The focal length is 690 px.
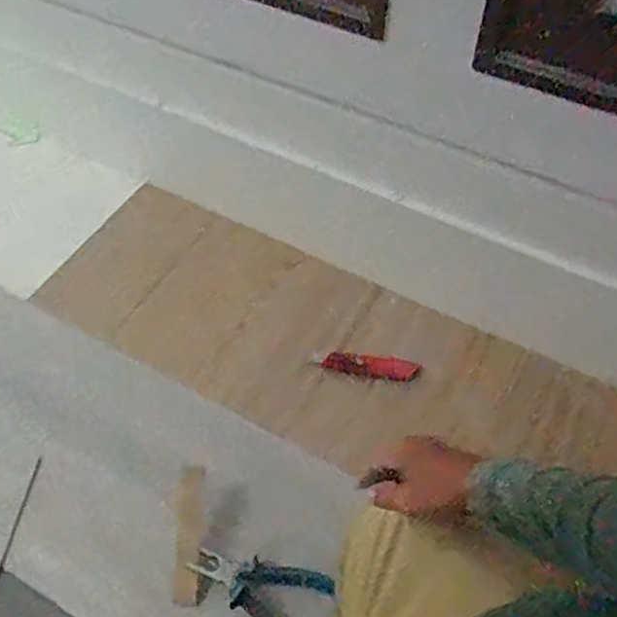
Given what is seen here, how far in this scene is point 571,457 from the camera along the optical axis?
903mm

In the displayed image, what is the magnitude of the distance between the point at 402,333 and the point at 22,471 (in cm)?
53.4

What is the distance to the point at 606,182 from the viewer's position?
714mm

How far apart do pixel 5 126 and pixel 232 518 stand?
2.919 feet

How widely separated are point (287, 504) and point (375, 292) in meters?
0.323

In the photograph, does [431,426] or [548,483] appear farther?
[431,426]

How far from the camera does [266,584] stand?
0.782m

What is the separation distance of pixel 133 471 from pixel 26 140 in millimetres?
729

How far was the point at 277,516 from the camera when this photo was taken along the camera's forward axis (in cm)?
82.5

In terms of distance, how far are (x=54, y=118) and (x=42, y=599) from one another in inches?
33.15

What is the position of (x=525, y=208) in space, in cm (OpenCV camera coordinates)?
(25.7, -11.8, 81.9)

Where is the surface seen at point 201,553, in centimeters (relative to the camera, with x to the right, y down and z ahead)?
(-12.2, 28.1, 79.0)

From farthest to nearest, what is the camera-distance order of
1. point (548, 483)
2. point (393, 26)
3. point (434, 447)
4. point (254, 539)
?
point (254, 539), point (393, 26), point (434, 447), point (548, 483)

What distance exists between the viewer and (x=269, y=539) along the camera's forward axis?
2.651 feet

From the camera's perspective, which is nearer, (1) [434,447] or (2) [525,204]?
(1) [434,447]

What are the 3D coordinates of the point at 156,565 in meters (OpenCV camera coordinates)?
(-0.180, 0.305, 0.815)

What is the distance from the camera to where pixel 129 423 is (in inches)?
35.65

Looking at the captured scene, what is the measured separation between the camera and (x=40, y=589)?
0.800 metres

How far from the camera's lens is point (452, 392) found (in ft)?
3.031

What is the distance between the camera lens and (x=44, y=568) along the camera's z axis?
0.812 metres

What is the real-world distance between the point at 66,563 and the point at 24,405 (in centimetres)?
23.9

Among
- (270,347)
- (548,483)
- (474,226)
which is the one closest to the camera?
(548,483)

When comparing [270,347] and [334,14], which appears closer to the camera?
[334,14]
